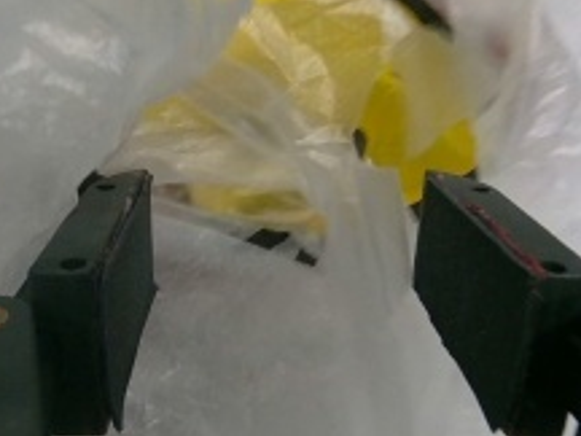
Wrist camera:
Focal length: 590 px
What distance is the spot at x=219, y=372 from the camera at, in centimetres? Tell me briefly. 16.7 centimeters, roughly.
For my depth test, please say which of the spot at x=176, y=372 and the spot at x=533, y=130 is the farther object. Tell me briefly. The spot at x=533, y=130 is further away.
If you stretched a string from the spot at x=133, y=235 straight to the spot at x=162, y=273, how long would it be, in centimetres? Tell me briefly. 9.3 centimeters
Is the spot at x=434, y=257 more in the foreground than the spot at x=563, y=267? (Y/N) N.
From where the camera is, is the spot at x=162, y=273 the more distant one compared to the spot at x=133, y=235? (Y/N) Y.
what is distance between the spot at x=219, y=372 and the spot at x=434, y=257
Measure in centimetres. Tell me briefly. Best guess: 8.8 centimeters.
How far is the spot at x=176, y=372 away from the spot at x=563, y=267, in centimetres? Tell me briefly. Straight line: 11.6 centimeters.
